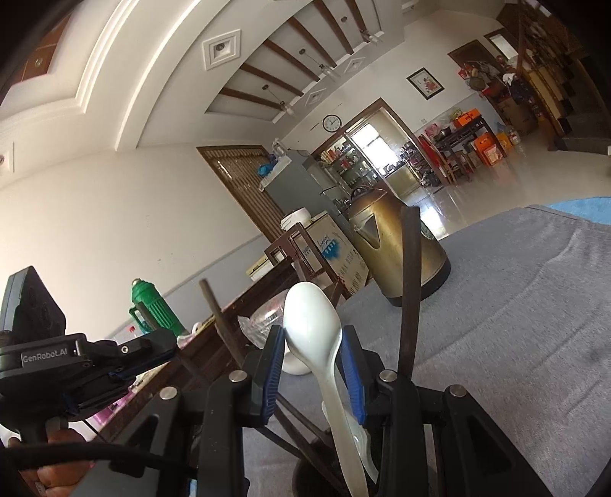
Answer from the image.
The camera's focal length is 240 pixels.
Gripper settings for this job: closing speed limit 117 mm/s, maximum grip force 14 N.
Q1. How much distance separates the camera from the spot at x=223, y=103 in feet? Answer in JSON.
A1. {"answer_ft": 7.4}

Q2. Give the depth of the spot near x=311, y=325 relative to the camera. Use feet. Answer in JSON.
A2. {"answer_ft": 0.4}

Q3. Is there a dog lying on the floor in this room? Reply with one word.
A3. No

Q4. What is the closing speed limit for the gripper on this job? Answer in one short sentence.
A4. The closing speed limit is 117 mm/s.

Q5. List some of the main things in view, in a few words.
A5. Spoon, gripper, kettle, fridge, wall clock, chair, green flask

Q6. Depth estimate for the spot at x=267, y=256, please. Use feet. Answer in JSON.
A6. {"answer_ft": 5.8}

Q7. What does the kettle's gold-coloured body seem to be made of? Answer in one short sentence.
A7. It seems to be made of shiny metal.

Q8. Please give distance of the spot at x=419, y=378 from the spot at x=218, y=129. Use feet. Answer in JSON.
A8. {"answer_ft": 11.3}

